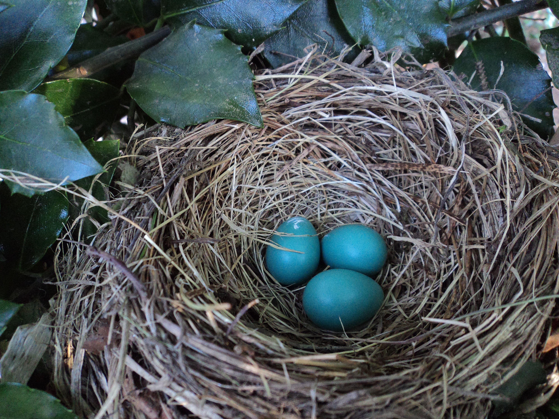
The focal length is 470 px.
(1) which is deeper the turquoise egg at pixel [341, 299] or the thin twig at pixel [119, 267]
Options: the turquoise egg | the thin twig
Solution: the turquoise egg
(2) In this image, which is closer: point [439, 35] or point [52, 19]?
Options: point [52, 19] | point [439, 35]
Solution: point [52, 19]
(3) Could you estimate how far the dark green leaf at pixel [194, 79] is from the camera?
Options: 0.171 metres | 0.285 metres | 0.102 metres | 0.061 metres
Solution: 0.171 metres
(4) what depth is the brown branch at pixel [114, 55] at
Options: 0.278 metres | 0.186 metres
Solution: 0.186 metres
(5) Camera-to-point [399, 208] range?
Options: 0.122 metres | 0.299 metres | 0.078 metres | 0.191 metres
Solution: 0.191 metres
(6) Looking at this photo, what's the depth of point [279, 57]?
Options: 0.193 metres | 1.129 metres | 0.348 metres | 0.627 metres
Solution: 0.193 metres
